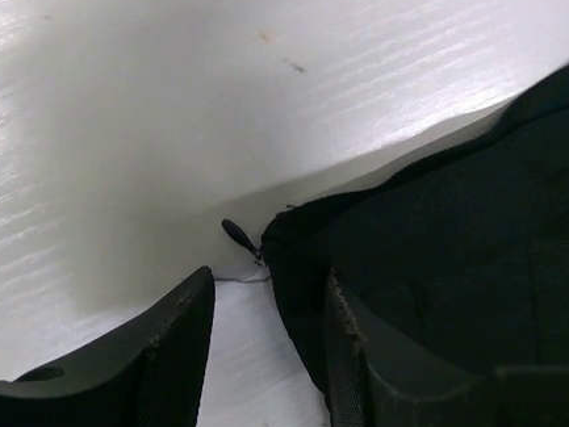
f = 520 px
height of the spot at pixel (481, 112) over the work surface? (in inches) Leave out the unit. 0.0
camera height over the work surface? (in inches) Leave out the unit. 5.4
